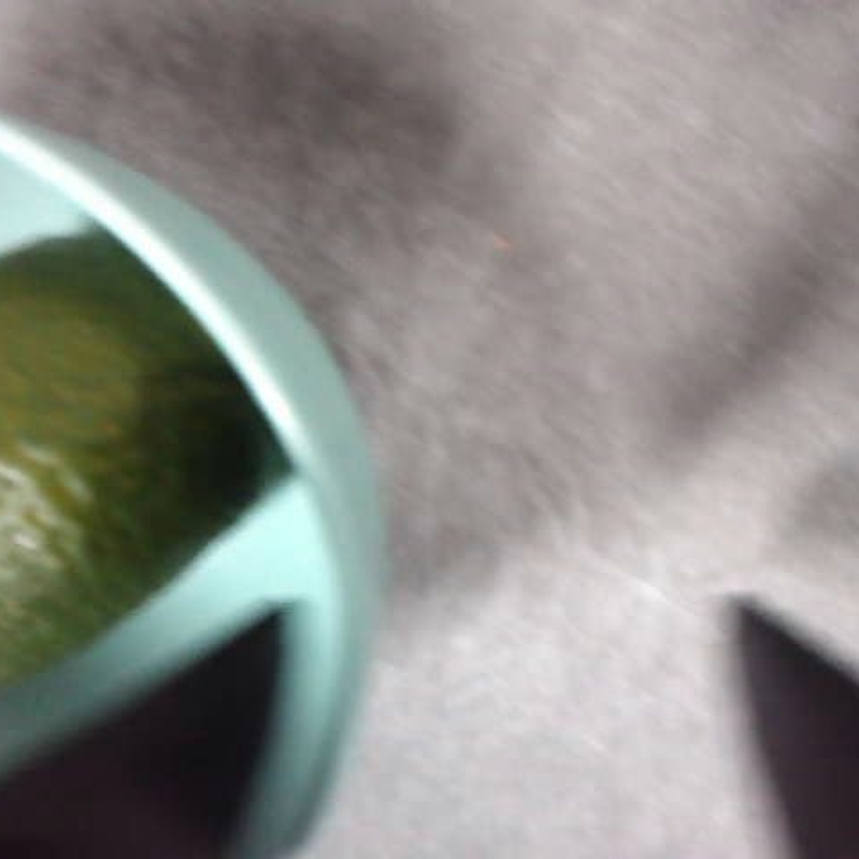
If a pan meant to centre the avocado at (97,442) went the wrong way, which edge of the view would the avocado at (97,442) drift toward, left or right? left
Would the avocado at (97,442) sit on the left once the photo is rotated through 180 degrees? no
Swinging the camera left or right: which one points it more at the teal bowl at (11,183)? left
